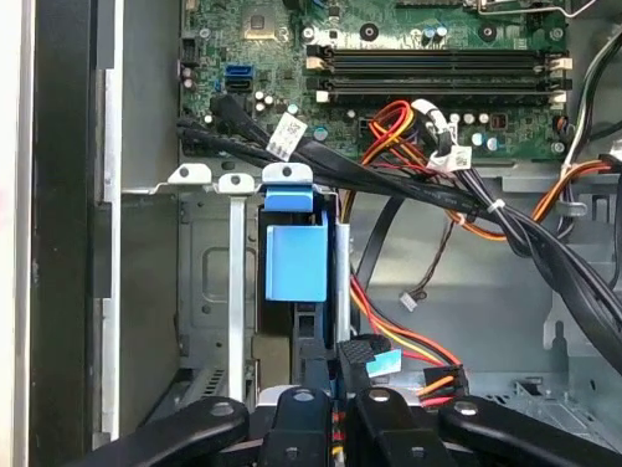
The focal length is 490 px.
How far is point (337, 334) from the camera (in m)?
0.180
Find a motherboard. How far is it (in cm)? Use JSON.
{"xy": [333, 8], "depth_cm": 31.3}
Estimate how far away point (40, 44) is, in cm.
15.9
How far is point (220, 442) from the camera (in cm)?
9.7
